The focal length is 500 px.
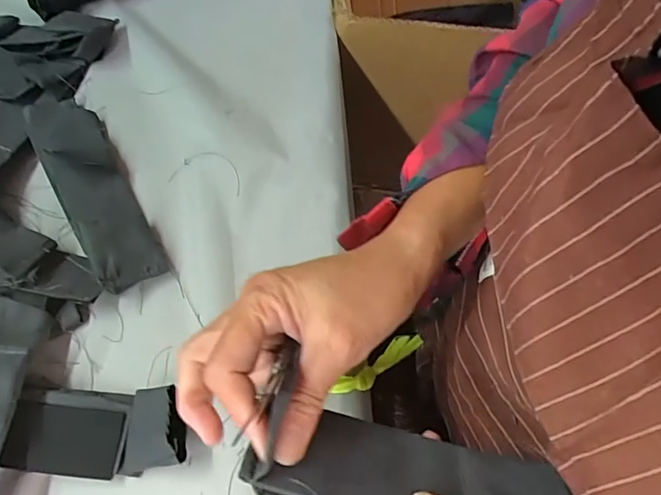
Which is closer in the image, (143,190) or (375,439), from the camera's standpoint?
(375,439)

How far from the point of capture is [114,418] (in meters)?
0.30

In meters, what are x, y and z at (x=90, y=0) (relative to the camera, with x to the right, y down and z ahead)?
(-0.232, -0.239, 0.473)

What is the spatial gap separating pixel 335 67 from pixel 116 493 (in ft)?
1.18

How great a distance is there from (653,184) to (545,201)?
3.4 centimetres

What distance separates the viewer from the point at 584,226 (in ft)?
0.57

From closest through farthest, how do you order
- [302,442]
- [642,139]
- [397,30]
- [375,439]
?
1. [642,139]
2. [302,442]
3. [375,439]
4. [397,30]

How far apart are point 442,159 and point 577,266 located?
12.2 centimetres

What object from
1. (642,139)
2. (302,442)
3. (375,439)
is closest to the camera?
(642,139)

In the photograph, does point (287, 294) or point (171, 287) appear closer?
point (287, 294)

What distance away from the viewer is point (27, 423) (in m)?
0.30

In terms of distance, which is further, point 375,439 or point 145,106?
point 145,106

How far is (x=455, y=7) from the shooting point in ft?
3.10

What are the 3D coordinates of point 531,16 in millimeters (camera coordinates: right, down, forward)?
(124, -143, 308)

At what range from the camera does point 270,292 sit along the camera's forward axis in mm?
228

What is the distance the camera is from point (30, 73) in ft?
1.36

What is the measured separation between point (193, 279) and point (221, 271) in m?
0.02

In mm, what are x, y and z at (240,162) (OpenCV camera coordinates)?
(-70, -66, 385)

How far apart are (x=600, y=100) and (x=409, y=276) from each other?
0.373 feet

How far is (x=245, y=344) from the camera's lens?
0.22 m

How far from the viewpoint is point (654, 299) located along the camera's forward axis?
0.549 feet

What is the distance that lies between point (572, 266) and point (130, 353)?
10.90 inches

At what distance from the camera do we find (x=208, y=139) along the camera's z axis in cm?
39.7
